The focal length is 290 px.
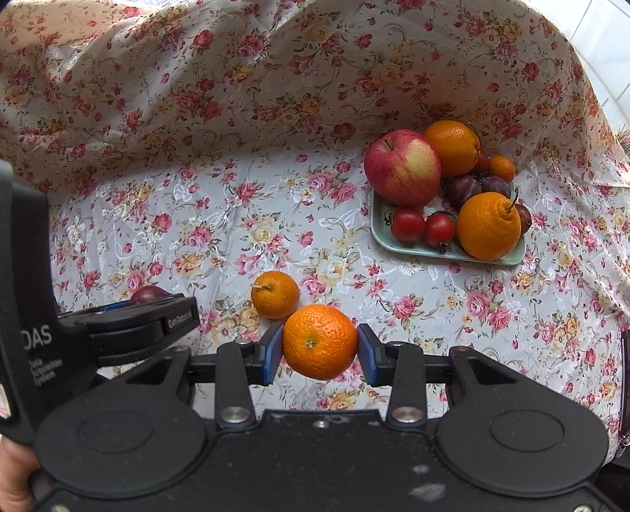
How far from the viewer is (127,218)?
0.997ft

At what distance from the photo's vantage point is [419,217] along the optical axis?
10.59 inches

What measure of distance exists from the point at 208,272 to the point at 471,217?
0.864ft

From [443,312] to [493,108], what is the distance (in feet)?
0.794

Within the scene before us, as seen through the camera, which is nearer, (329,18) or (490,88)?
(329,18)

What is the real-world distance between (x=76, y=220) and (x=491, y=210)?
0.509 metres

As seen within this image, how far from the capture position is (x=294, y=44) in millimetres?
230

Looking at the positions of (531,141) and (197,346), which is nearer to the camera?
(197,346)

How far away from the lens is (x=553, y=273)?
276 mm

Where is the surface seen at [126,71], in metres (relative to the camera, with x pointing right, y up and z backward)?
(-0.234, 0.221, -0.236)

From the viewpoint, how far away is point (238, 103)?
282 millimetres

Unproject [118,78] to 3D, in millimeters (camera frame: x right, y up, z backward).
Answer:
(-248, 216, -240)

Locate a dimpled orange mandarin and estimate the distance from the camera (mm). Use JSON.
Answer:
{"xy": [319, 341], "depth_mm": 117}

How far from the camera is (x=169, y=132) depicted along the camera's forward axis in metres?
0.312

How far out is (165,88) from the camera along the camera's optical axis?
0.243 m

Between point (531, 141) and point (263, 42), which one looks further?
point (531, 141)

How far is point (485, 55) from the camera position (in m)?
0.220

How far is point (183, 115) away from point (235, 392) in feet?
1.091
